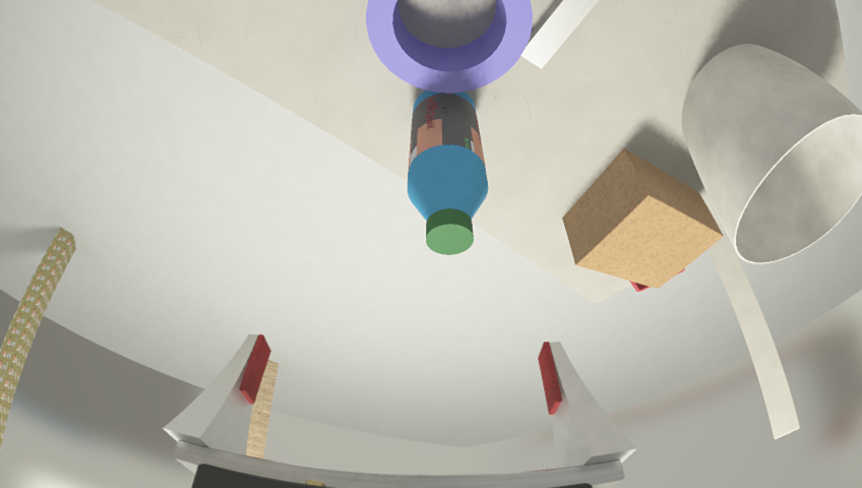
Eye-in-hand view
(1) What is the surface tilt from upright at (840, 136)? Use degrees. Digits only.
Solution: 4
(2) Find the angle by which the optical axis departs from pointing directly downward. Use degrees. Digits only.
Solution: 51
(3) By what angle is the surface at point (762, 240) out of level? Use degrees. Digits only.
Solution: 88
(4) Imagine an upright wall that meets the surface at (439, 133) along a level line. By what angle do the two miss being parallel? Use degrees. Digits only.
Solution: 0
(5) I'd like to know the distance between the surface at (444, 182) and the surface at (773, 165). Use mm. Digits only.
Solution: 238
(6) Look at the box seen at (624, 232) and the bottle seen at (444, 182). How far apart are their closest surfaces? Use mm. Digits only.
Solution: 157
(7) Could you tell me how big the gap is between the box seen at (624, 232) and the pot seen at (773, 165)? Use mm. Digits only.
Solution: 29
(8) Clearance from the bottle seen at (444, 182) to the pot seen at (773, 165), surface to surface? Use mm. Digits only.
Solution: 199
